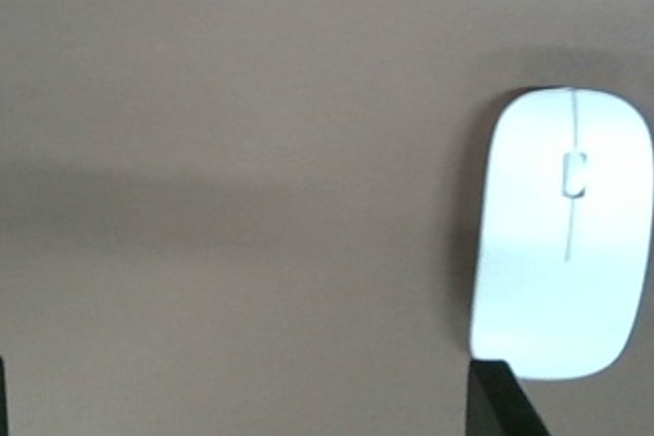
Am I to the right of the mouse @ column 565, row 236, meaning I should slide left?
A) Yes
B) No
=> B)
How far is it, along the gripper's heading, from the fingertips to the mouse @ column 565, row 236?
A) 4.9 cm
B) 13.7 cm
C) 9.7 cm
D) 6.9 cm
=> C)
